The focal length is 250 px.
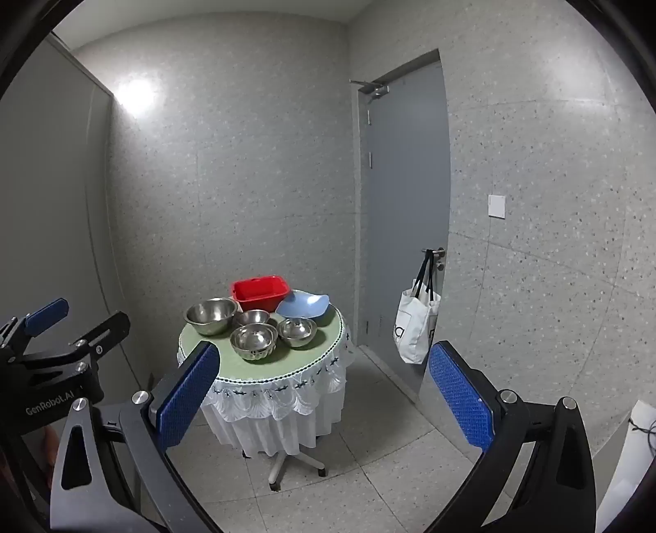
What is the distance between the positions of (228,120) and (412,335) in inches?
68.38

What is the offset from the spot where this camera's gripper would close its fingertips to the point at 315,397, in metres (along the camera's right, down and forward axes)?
(-0.032, 0.318, 0.527)

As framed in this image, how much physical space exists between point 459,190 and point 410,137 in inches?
19.86

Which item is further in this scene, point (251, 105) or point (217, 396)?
point (251, 105)

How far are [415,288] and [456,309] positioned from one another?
0.979ft

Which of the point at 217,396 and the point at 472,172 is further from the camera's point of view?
the point at 472,172

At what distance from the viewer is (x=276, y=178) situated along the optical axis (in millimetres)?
1576

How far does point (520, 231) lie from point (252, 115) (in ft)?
5.393

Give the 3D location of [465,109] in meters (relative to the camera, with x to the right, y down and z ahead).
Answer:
(0.611, -0.714, 0.800)

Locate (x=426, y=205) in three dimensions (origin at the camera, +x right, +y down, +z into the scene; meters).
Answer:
(0.547, -0.367, 1.259)

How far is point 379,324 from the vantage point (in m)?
1.957

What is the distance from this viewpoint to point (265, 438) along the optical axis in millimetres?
667

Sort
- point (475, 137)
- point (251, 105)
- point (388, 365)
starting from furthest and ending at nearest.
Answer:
point (388, 365) → point (251, 105) → point (475, 137)

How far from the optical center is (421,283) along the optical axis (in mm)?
1317

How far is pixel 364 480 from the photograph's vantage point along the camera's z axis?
37.87 inches

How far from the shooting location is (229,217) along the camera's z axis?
5.038 feet

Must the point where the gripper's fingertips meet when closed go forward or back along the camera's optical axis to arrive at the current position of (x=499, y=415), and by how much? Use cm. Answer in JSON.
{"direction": "back", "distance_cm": 7.6}

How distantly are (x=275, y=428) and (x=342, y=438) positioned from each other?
0.809 meters

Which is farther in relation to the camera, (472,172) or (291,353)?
(472,172)

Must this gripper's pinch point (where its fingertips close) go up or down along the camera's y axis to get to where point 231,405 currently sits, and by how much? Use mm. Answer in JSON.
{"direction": "down", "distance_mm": 337}

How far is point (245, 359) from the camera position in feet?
2.220

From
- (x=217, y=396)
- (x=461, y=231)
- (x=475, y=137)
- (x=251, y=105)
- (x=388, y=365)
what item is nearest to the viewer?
(x=217, y=396)

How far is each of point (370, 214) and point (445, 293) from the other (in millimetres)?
875

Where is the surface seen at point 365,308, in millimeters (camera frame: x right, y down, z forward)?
(337, 300, 2123)

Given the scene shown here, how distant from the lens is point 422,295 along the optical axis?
1335 millimetres

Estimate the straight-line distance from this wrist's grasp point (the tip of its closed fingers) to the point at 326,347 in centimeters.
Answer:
63.3

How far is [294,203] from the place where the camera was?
5.486ft
